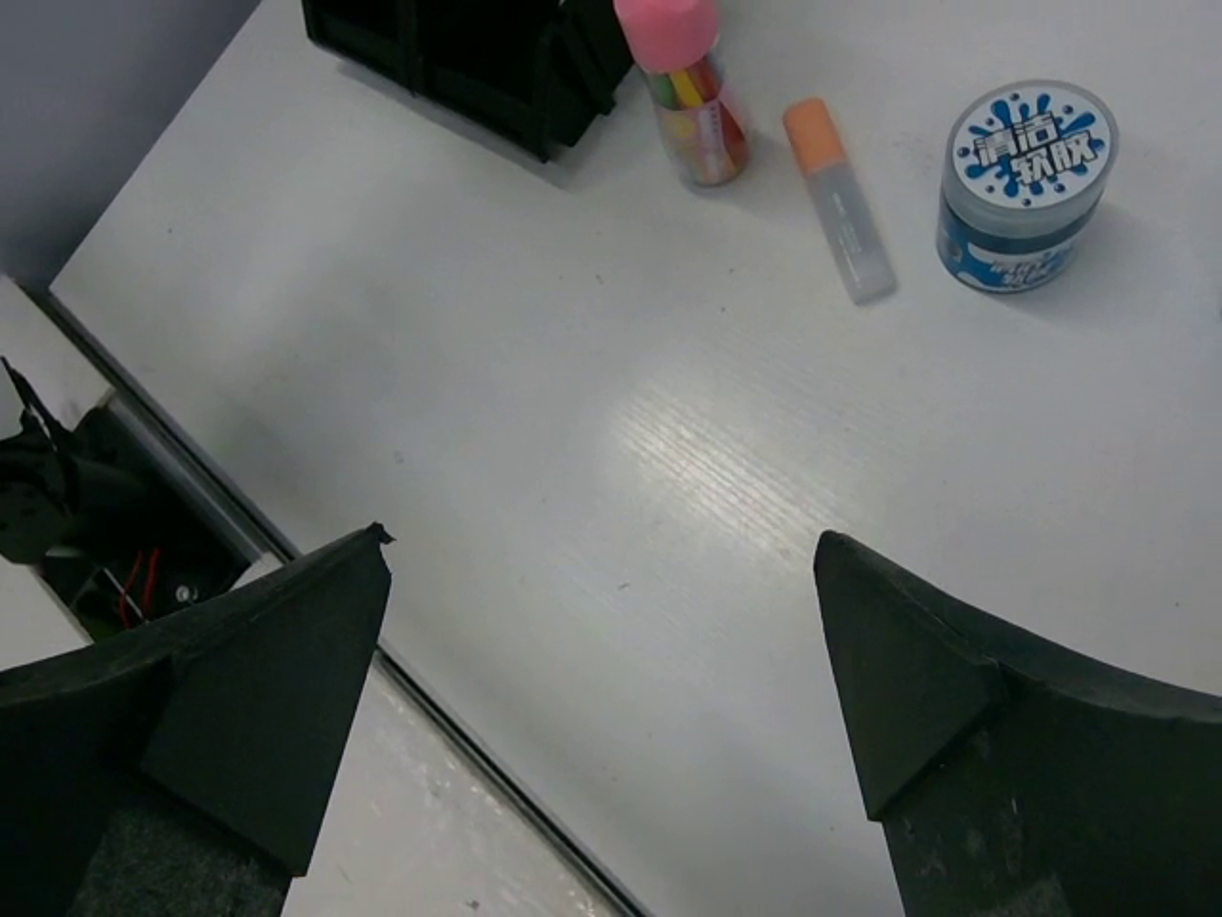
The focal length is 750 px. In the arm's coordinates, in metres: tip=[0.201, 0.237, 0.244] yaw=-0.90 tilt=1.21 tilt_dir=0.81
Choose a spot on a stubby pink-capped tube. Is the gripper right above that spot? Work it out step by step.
Stubby pink-capped tube: at (673, 33)
Where the gripper would land: (782, 633)
Error right in the picture ≈ -0.012 m
Error up in the picture ≈ 0.243 m
Picture right, in the arm's axes = (cos(yaw), sin(yaw)) = (cos(-0.90), sin(-0.90)) = (0.622, -0.783)
Picture up, in the arm's axes = (-sin(yaw), cos(yaw)) = (0.783, 0.622)
Move = error right × picture right + error up × picture up = -0.012 × (0.622, -0.783) + 0.243 × (0.783, 0.622) = (0.183, 0.161) m
Goal = tip + move = (0.201, 0.237) + (0.183, 0.161) = (0.384, 0.398) m
Length of the move = √(0.183² + 0.161²) = 0.244 m
Lined up (within 0.02 m)? 0.244 ≥ 0.02, so no
